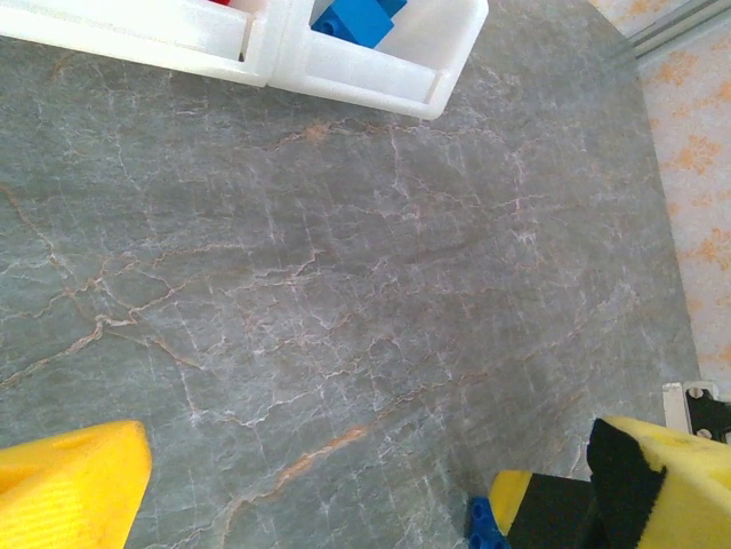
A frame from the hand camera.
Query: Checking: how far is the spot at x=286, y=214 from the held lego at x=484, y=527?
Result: A straight line from the spot at x=286, y=214 to the held lego at x=484, y=527 would be 21.6 centimetres long.
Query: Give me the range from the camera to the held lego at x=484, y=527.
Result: The depth of the held lego at x=484, y=527 is 26.5 centimetres.
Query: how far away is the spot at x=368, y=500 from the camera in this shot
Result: From the viewpoint of this photo, the spot at x=368, y=500 is 23.0 centimetres away.
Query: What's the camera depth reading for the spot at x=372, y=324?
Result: Relative to the camera, the spot at x=372, y=324 sits at a depth of 25.6 centimetres.
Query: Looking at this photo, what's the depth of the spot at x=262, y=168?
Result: In camera coordinates, the spot at x=262, y=168 has a depth of 23.3 centimetres.
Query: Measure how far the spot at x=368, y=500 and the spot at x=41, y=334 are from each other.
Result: The Euclidean distance from the spot at x=368, y=500 to the spot at x=41, y=334 measures 16.7 centimetres.
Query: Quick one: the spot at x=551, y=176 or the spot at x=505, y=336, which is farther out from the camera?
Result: Seen from the camera, of the spot at x=505, y=336 and the spot at x=551, y=176 the further one is the spot at x=551, y=176.
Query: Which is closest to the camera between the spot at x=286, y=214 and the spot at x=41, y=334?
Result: Checking the spot at x=286, y=214 against the spot at x=41, y=334, the one with less depth is the spot at x=41, y=334.
